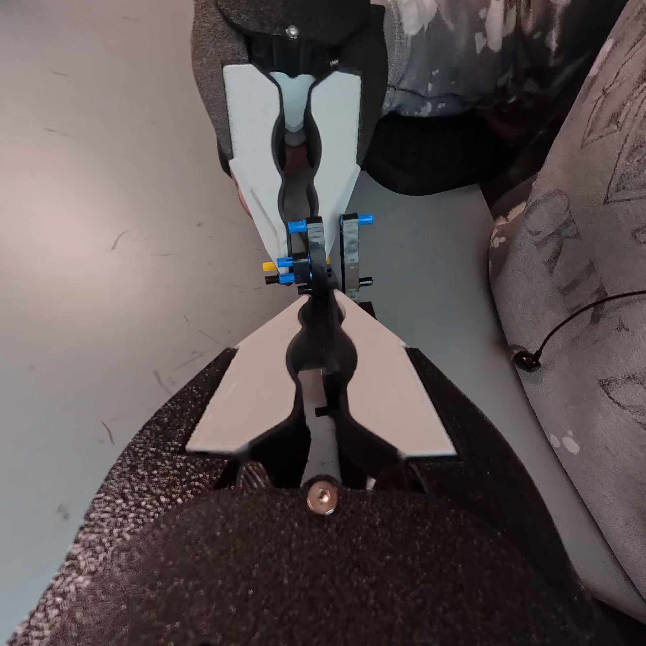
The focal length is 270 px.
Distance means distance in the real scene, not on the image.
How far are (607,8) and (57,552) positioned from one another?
483 mm

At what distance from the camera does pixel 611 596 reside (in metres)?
0.155

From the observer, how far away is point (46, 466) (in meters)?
0.132

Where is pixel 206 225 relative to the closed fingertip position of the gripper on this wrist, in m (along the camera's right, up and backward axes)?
(-0.088, 0.060, -0.052)

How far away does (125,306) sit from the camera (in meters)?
0.170

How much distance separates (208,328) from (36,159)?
18.6cm

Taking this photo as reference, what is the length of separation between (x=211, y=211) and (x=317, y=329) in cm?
14.3

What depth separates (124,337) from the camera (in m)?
0.163

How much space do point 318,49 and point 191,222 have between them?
134 millimetres

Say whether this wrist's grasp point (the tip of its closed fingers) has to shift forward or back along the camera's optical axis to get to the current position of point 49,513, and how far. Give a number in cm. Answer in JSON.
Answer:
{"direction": "back", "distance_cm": 2.7}

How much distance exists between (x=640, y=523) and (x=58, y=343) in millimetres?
340

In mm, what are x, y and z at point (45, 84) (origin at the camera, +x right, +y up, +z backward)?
(-235, 202, -229)

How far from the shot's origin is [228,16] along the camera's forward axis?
119 mm

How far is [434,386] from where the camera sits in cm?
8.1

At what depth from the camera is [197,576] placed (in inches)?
1.65

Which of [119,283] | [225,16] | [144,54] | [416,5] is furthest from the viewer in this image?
[144,54]

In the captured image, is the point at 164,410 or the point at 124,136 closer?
the point at 164,410

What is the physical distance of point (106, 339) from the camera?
160mm

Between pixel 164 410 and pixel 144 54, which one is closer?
pixel 164 410

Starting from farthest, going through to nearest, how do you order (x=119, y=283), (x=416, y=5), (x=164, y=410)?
(x=416, y=5), (x=119, y=283), (x=164, y=410)

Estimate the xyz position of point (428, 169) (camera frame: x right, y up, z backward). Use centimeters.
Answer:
(9.8, 14.3, -25.2)

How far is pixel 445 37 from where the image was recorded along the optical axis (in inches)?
8.54

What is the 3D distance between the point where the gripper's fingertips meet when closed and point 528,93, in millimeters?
308

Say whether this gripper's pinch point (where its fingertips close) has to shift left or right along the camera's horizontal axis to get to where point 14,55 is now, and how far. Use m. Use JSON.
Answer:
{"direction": "left", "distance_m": 0.269}

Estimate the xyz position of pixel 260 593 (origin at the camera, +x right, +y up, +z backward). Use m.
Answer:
(-0.009, -0.040, -0.041)

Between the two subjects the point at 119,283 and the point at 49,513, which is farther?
the point at 119,283

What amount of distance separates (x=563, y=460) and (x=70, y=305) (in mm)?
326
